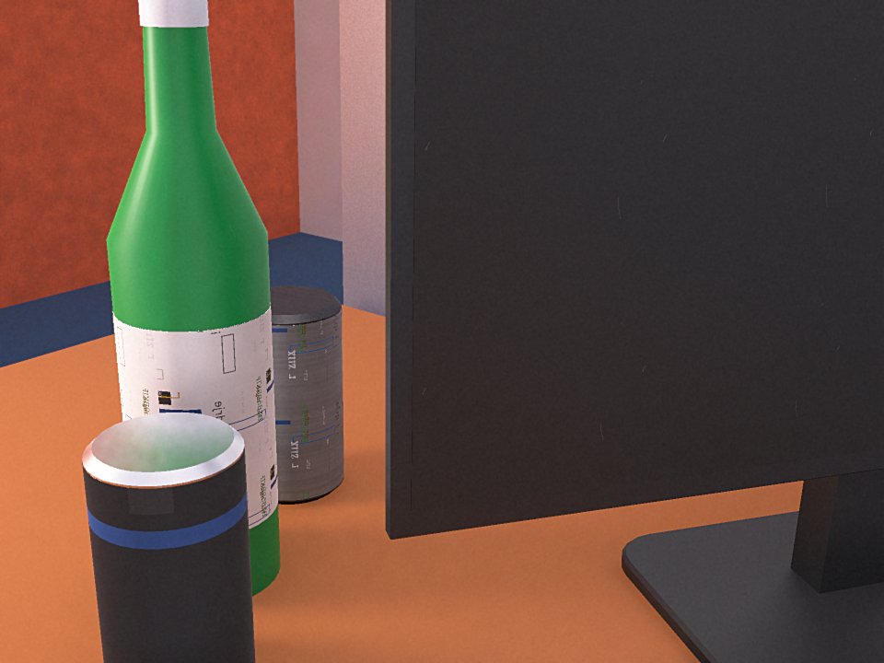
**Question:** Range to the surface at <606, 224> in inches? Just the number.
**Answer:** 16.4

**Question:** In three-dimensional space, how far apart are the surface at <606, 224> and the bottle @ <195, 270> in inches? Just the number.
**Answer:** 7.3

**Question:** depth from camera for the bottle @ <195, 270>
Report lengths in inches. Just the number.
**Answer:** 18.5

**Question:** How far off is the surface at <365, 511> from whoever took this picture in inches? Just the number.
**Answer:** 24.6

**Question:** Determine whether the surface at <212, 21> is located at a distance greater than 210 inches from the camera. Write 1 for yes and 0 for no.
**Answer:** 0

**Question:** 8.5 inches — is the surface at <201, 258> closer than that to the camera? Write 1 for yes and 0 for no.
**Answer:** 0

